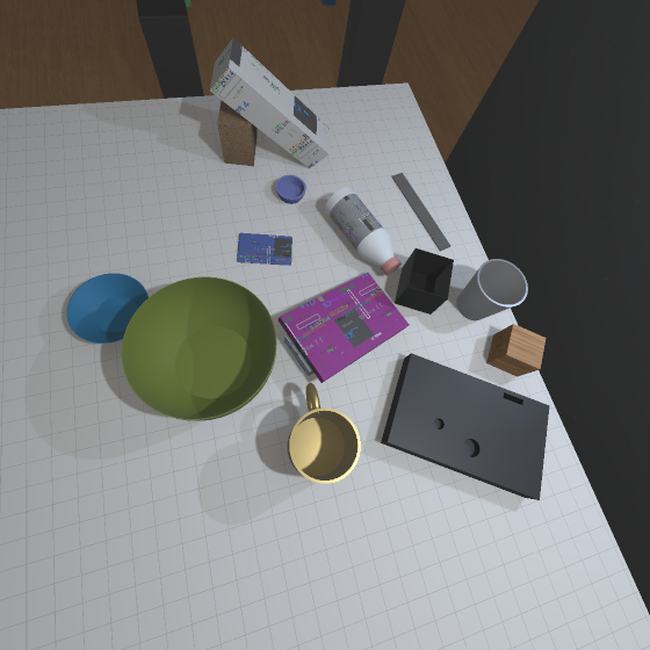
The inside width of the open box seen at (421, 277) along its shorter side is 6cm.
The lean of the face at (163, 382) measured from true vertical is 36 deg.
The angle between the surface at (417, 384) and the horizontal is 0 deg.
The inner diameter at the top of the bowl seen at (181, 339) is 17cm.
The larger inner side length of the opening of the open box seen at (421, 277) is 7cm.
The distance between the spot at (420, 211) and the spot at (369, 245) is 16cm.
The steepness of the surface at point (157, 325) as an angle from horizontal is 68 deg.
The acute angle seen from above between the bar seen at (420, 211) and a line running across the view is 63 deg.
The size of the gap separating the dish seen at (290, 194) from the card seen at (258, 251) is 6cm.
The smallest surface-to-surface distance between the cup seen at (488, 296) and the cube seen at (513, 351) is 2cm.
